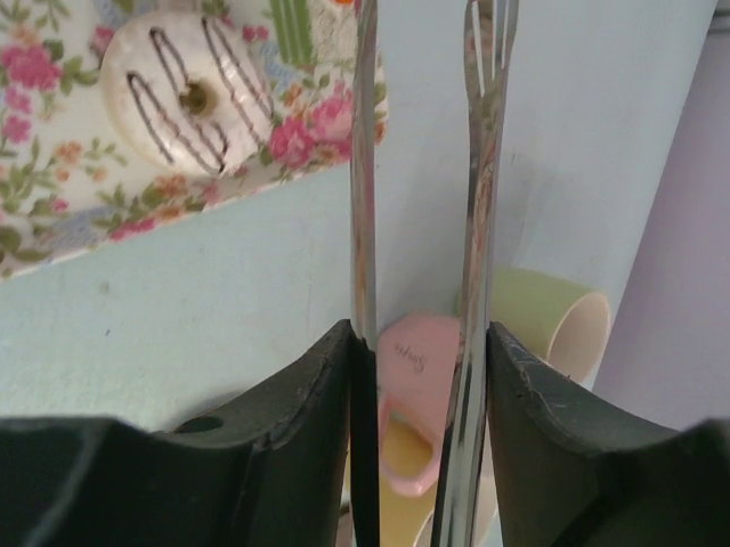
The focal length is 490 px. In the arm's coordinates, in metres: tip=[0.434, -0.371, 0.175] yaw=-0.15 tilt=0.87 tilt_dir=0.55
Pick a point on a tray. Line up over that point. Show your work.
Tray: pixel (55, 193)
Going straight down, the gripper lands at: (220, 228)
Error right in the image ~ -0.066 m
Error up in the image ~ 0.029 m
Image right, in the arm's axes = (cos(yaw), sin(yaw)) = (cos(-0.15), sin(-0.15)) = (0.989, -0.149)
Image up, in the arm's axes = (-sin(yaw), cos(yaw)) = (0.149, 0.989)
Move = error right * image right + error up * image up = -0.066 * (0.989, -0.149) + 0.029 * (0.149, 0.989) = (-0.061, 0.039) m
Goal = tip + move = (0.434, -0.371) + (-0.061, 0.039) = (0.373, -0.332) m
Length of the move = sqrt((-0.061)**2 + 0.039**2) = 0.072 m
Lined up to begin with (within 0.02 m)? 0.072 >= 0.02, so no
